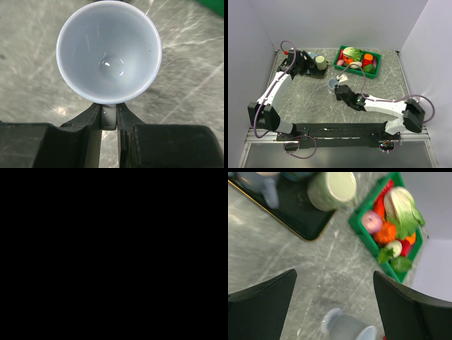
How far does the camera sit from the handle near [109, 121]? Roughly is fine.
Approx. 121 mm
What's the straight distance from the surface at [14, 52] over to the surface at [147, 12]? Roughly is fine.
Approx. 356 mm
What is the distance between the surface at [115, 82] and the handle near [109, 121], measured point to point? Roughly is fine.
Approx. 45 mm
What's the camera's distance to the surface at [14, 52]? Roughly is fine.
Approx. 360 mm
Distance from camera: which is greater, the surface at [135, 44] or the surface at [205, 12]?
The surface at [205, 12]
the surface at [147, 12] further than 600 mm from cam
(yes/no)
No
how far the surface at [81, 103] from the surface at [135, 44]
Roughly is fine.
Approx. 215 mm
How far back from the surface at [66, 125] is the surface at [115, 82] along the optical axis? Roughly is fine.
Approx. 77 mm
